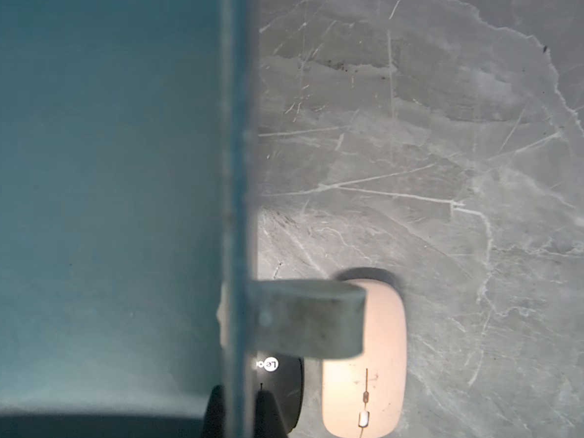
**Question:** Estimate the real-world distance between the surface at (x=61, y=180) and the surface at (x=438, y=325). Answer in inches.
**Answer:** About 9.9 inches

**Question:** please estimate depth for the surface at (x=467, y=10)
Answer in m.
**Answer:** About 0.226 metres

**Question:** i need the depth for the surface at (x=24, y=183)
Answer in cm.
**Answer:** About 11.5 centimetres

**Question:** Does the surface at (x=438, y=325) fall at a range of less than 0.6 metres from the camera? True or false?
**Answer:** True

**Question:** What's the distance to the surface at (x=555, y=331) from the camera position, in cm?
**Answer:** About 25.8 centimetres

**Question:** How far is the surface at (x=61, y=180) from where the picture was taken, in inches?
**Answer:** About 4.6 inches

